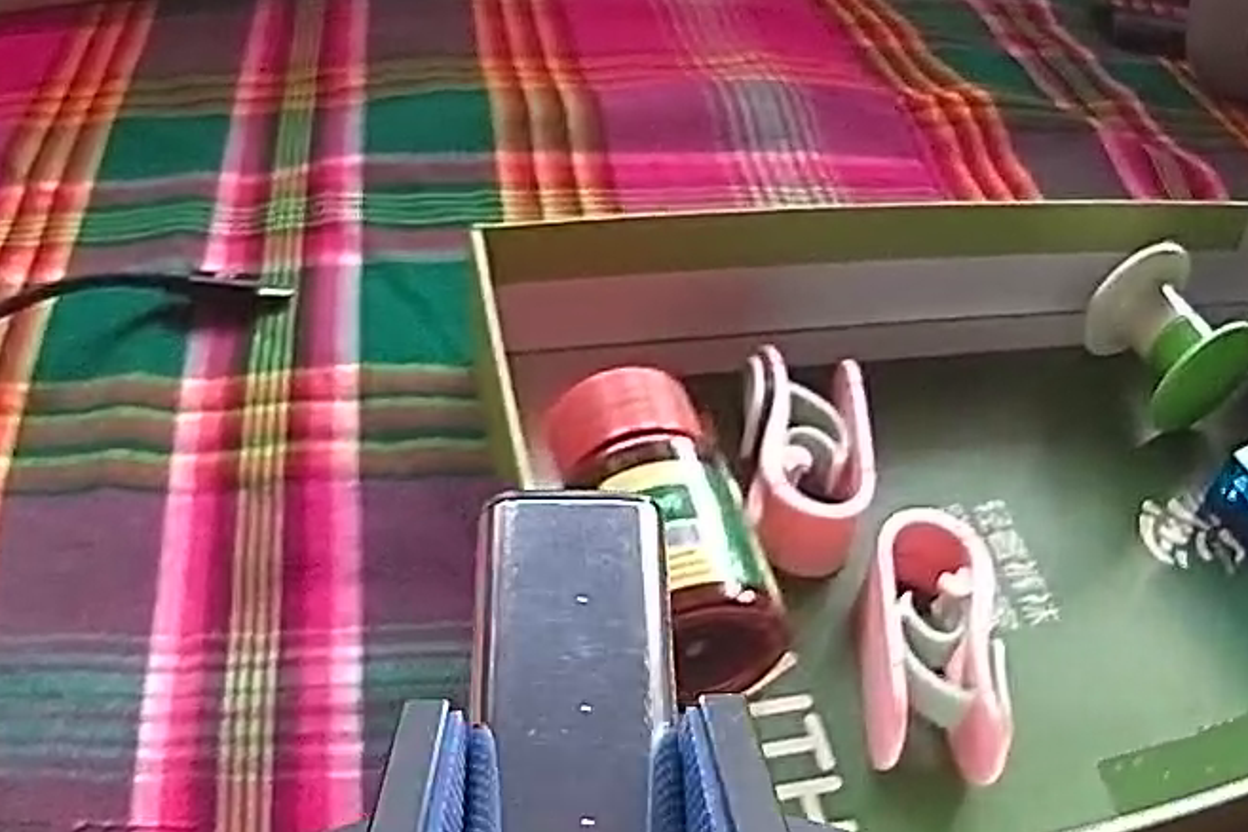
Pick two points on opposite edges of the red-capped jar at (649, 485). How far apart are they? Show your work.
Real span ≈ 6.2 cm
Endpoints: (592, 374), (752, 685)
Apparent span = √((752 - 592)² + (685 - 374)²) = 350 px
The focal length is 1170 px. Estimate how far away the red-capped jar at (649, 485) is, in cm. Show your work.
Distance = focal length · real span / apparent span = 1170 · 6.2 / 350 = 20.7 cm
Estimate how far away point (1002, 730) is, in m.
0.18
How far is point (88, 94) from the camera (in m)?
0.34
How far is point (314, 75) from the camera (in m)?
0.34
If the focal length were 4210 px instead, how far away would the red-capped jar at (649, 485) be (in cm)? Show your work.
Distance = focal length · real span / apparent span = 4210 · 6.2 / 350 = 74.6 cm
